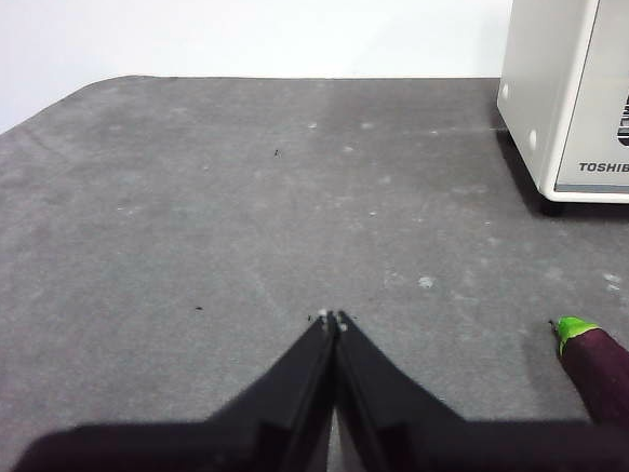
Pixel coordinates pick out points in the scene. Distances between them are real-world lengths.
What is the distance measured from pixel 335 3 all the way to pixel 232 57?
0.171m

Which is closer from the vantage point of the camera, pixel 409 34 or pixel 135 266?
pixel 135 266

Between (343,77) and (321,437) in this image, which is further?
(343,77)

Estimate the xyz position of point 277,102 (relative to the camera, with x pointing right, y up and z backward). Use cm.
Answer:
(-5.0, 18.0, -65.7)

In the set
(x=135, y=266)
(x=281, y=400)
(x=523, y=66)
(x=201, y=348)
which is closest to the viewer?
(x=281, y=400)

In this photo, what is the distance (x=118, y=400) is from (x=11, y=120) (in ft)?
2.380

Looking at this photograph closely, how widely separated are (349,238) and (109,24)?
570 mm

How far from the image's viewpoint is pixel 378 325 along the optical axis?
0.983 feet

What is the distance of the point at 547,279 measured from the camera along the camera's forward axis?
0.327m

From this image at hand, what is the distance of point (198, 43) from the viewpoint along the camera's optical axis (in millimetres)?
733

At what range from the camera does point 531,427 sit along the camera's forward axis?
2.17 inches

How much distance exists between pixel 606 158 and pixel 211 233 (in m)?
0.298

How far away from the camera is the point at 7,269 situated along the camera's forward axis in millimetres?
367

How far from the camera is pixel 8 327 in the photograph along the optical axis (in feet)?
1.035

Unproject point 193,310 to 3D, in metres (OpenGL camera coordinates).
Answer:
(-0.077, -0.048, -0.319)

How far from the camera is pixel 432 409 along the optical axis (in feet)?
0.265

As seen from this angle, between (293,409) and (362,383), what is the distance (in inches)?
0.58

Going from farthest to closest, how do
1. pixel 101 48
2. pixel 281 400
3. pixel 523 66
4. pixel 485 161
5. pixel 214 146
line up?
pixel 101 48 → pixel 214 146 → pixel 485 161 → pixel 523 66 → pixel 281 400

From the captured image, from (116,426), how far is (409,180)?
16.47 inches

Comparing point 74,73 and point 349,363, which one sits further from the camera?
point 74,73

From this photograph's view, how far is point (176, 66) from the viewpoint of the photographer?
0.754m

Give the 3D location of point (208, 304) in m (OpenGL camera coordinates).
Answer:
(-0.069, -0.044, -0.324)

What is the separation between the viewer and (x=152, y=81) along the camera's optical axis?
2.510 ft
